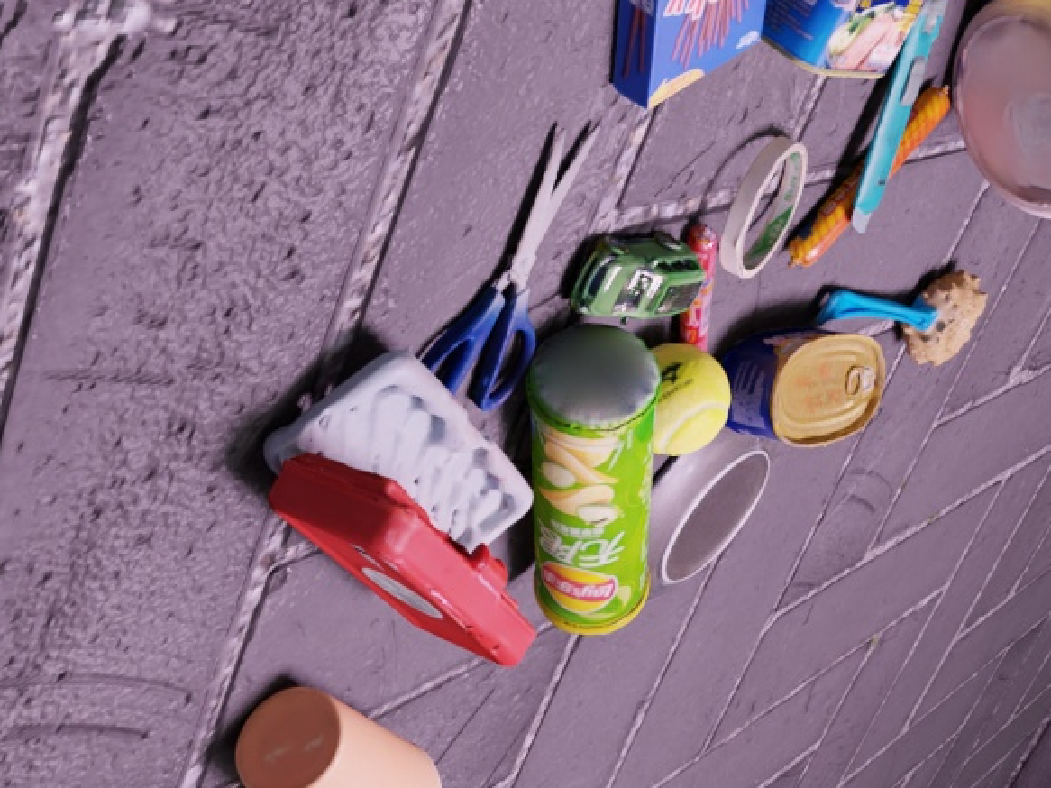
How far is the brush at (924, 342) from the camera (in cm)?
125.0
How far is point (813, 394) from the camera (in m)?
1.08
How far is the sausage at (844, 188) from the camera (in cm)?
107.6
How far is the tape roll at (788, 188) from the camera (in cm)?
96.6
